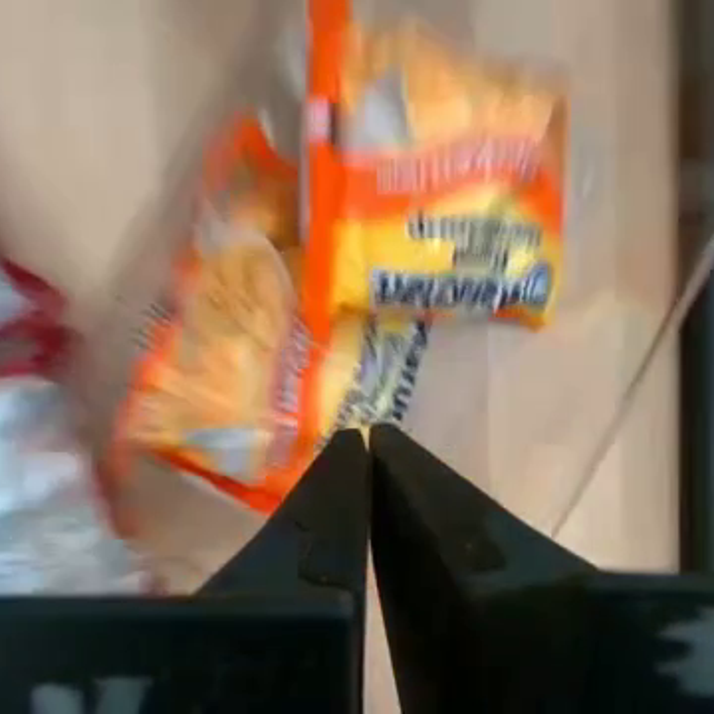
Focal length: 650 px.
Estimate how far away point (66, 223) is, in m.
0.259
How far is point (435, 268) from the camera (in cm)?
21.5
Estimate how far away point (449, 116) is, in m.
0.213
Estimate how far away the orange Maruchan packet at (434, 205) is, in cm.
21.9
